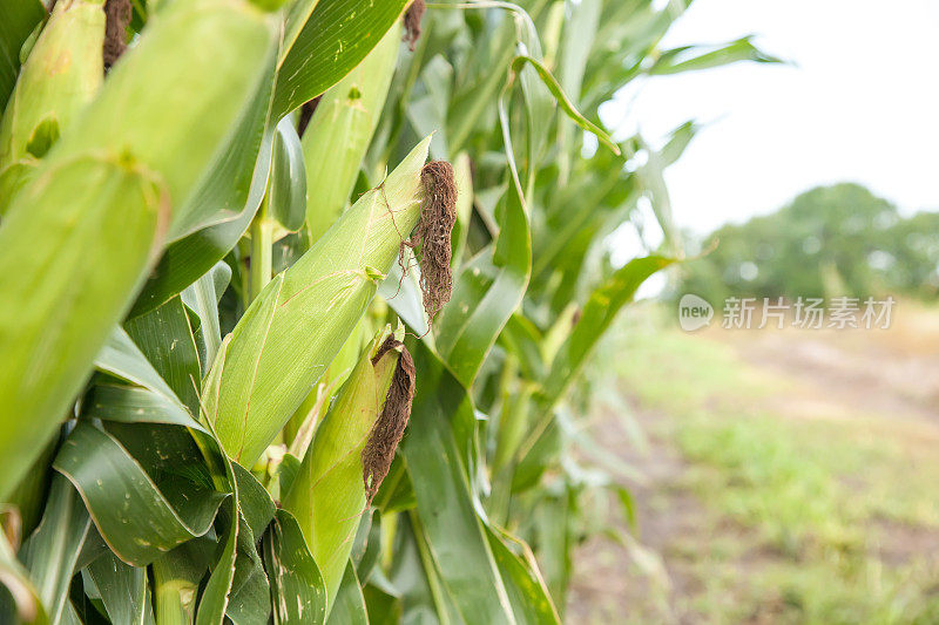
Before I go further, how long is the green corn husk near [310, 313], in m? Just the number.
0.250
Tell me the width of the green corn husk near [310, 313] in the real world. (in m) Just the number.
0.064
